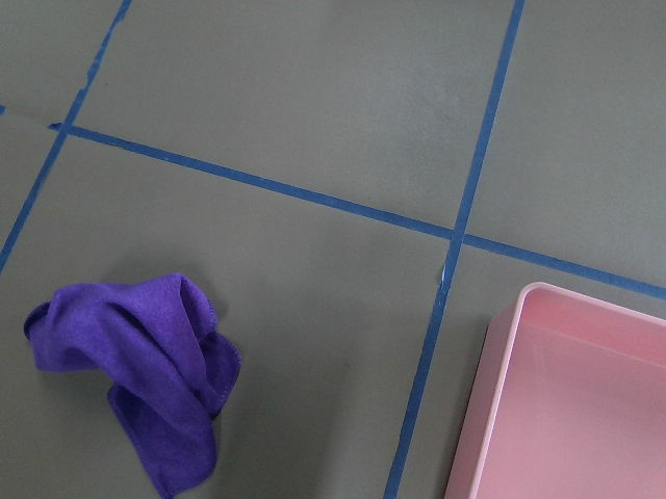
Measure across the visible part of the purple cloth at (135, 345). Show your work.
Real size ≈ 15.1 cm
Edges: (77, 285), (210, 424)
Apparent size = √((210 − 77)² + (424 − 285)²) = 192 px
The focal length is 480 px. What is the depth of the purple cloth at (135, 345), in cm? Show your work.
Depth = focal length × real size ÷ apparent size = 480 × 15.1 ÷ 192 = 37.8 cm
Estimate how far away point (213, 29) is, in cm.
50.7
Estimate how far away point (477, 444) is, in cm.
32.0
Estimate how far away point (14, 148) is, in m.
0.48
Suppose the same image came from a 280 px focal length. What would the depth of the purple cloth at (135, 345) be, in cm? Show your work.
Depth = focal length × real size ÷ apparent size = 280 × 15.1 ÷ 192 = 22.0 cm
